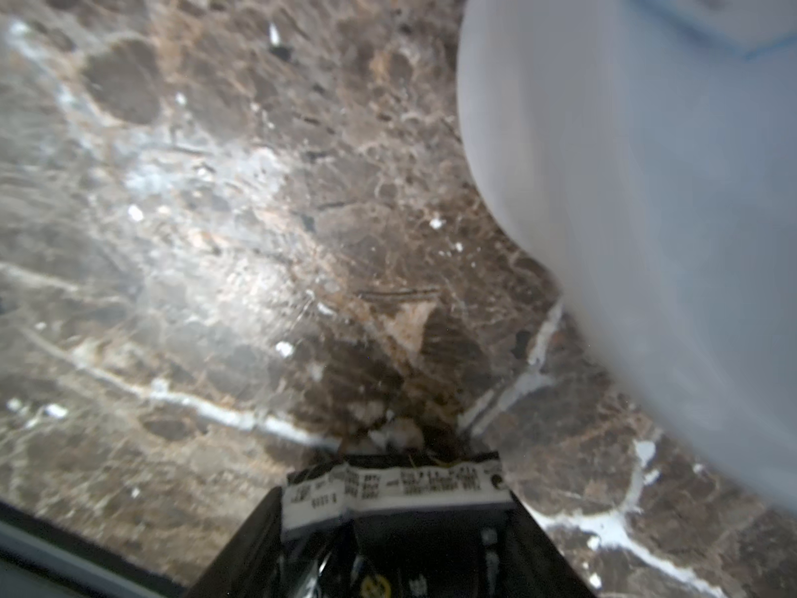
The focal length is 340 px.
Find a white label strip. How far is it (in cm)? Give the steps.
Position in the image: (348, 493)
Edge pixels: (281, 501), (502, 475)
Size in pixels = √((502 - 281)² + (501 - 475)²) = 223 px
Real size ≈ 5.5 cm
Depth = focal length · real size / size in pixels = 340 · 5.5 / 223 = 8.4 cm
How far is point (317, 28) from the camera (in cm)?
7.3
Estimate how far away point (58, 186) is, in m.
0.08
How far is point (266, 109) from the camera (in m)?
0.08
